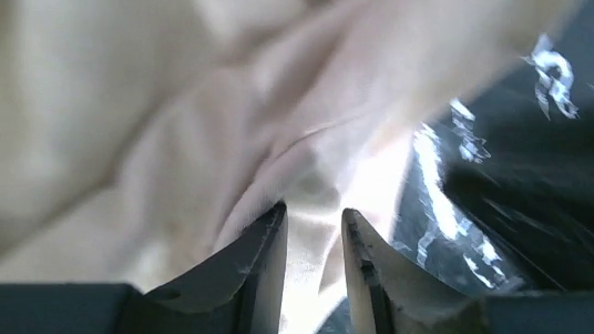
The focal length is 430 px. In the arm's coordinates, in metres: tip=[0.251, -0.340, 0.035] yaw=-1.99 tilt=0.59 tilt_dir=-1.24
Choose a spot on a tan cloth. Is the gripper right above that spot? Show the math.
Tan cloth: at (188, 59)
Going straight down, the gripper lands at: (314, 218)
Gap right in the picture: about -0.034 m
Gap up in the picture: about 0.056 m
Picture right, in the arm's axes = (cos(yaw), sin(yaw)) = (cos(-1.99), sin(-1.99)) = (-0.407, -0.913)
Picture up, in the arm's axes = (-sin(yaw), cos(yaw)) = (0.913, -0.407)
Move = gap right * picture right + gap up * picture up = -0.034 * (-0.407, -0.913) + 0.056 * (0.913, -0.407) = (0.065, 0.008) m
Goal = tip + move = (0.251, -0.340) + (0.065, 0.008) = (0.316, -0.332) m
Distance to move = sqrt(0.065^2 + 0.008^2) = 0.065 m
Lined up (within 0.02 m)? 0.065 >= 0.02, so no
